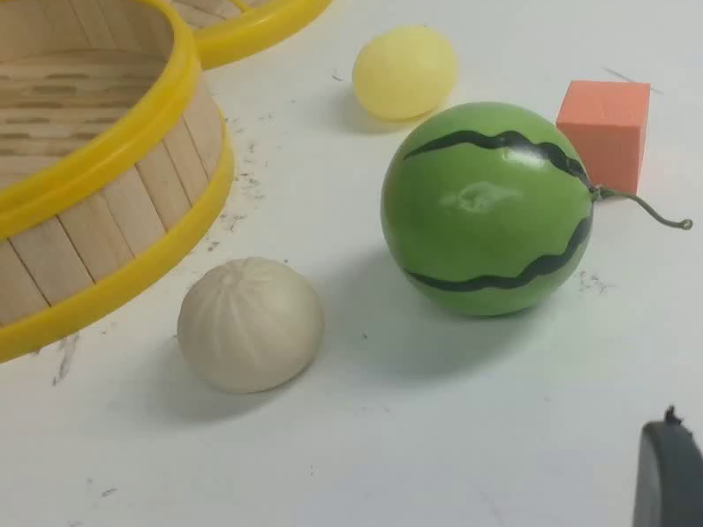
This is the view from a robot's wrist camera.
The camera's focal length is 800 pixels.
Prompt: does the beige bun @ (x=250, y=323) sit further than 7 in away from the lens
Response: yes

Prompt: Estimate the distance from the camera to the point at (x=123, y=325). In inches, please. Leave out the unit.
Response: 13.3

Prompt: what is distance between the beige bun @ (x=250, y=323) and the point at (x=599, y=514)
In inches, please. Leave out the unit.
Response: 5.1

Prompt: i need the depth for the point at (x=541, y=503)
In inches, please. Leave out the unit.
Response: 9.4

Prompt: Work out how far the point at (x=243, y=308) is from the camera's viewpoint. In inches, please. Leave out the unit.
Response: 10.9

Prompt: If you measured straight from the point at (x=136, y=321) to the point at (x=123, y=325) with a ruler, what would you get? In inches, please. Leave out the unit.
Response: 0.2

Prompt: Which has the lower depth value, the point at (x=607, y=277) or the point at (x=599, y=514)?
Response: point at (x=599, y=514)

